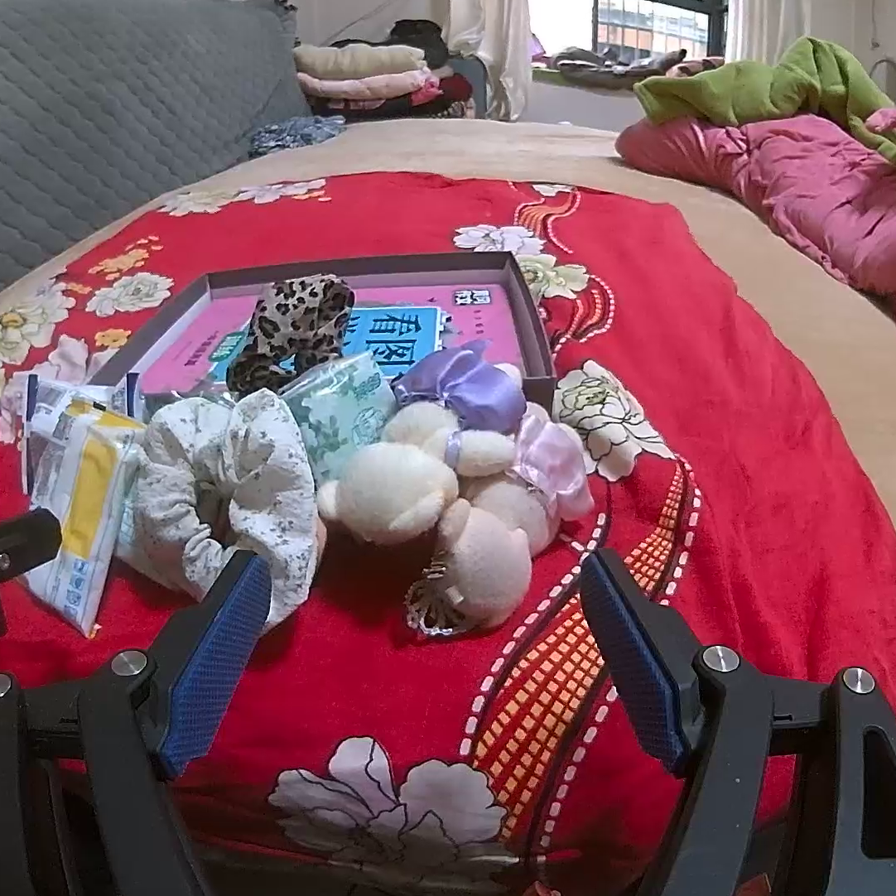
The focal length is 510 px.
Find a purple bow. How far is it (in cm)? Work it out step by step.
Location: (486, 397)
Edges: (415, 365), (525, 401)
Size in pixels = √((525 - 415)² + (401 - 365)²) = 116 px
Real size ≈ 5.3 cm
Depth = focal length · real size / size in pixels = 510 · 5.3 / 116 = 23.3 cm
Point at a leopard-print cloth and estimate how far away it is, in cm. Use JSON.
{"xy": [302, 315], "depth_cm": 23.5}
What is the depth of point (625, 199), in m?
0.672
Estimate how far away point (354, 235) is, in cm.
58.2
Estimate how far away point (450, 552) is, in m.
0.188
